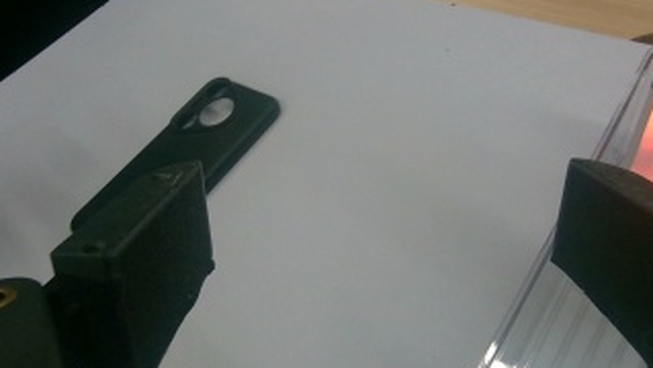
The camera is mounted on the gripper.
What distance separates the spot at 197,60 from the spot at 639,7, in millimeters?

It comes to 374 mm.

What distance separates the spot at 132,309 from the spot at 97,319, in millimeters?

It comes to 5 mm.

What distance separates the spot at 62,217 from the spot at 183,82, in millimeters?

It comes to 150 mm.

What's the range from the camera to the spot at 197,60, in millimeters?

Approximately 423 mm.

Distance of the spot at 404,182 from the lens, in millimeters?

The depth is 272 mm.

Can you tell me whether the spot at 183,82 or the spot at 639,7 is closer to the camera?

The closer one is the spot at 639,7.

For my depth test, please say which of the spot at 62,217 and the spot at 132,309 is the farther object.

My answer is the spot at 62,217.

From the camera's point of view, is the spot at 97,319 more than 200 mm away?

no

